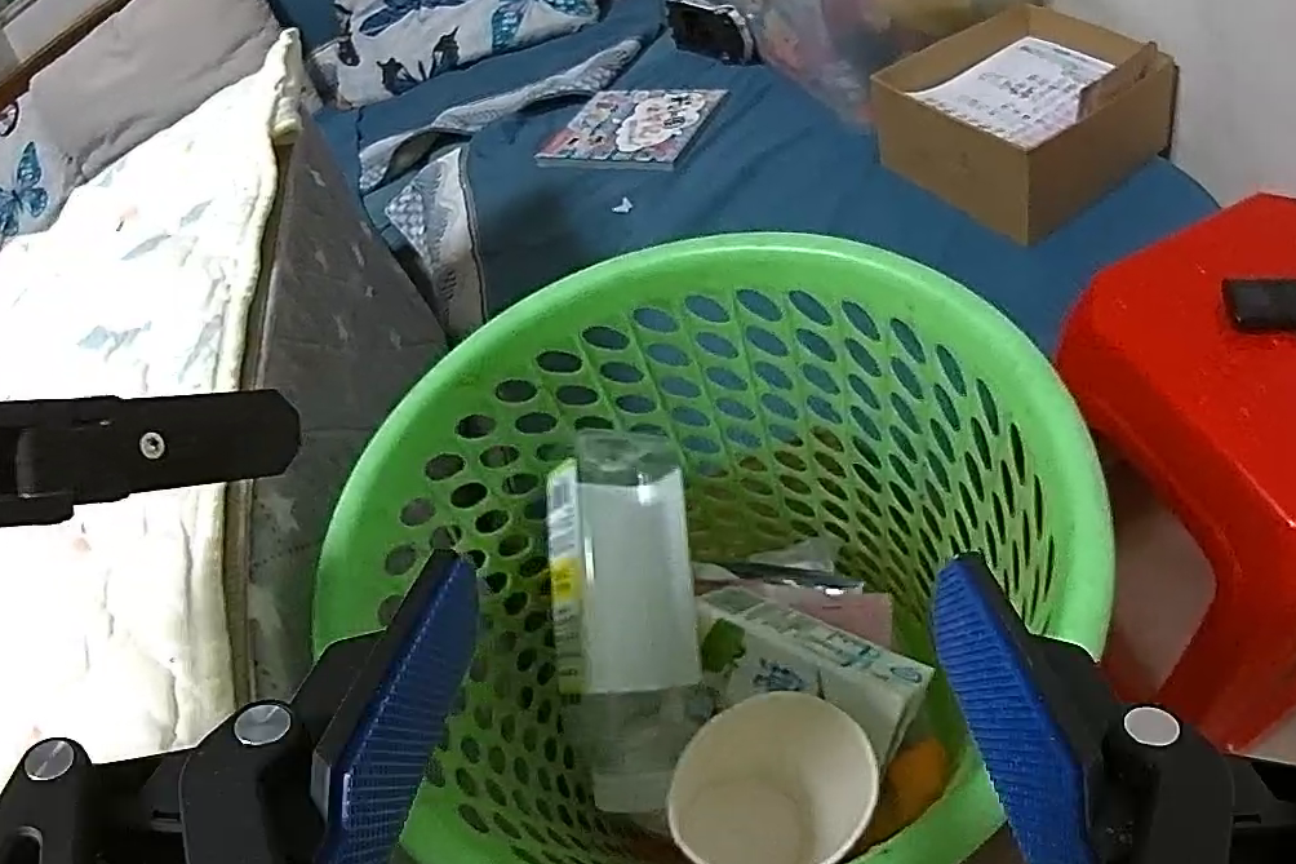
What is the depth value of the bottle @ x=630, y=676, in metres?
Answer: 0.309 m
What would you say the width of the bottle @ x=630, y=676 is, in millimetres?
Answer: 60 mm
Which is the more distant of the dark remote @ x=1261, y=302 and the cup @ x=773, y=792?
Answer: The dark remote
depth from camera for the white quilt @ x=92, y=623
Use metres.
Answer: 0.221 m
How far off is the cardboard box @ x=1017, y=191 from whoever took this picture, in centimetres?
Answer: 65.1 cm
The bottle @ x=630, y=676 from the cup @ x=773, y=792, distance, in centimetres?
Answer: 8.7 cm
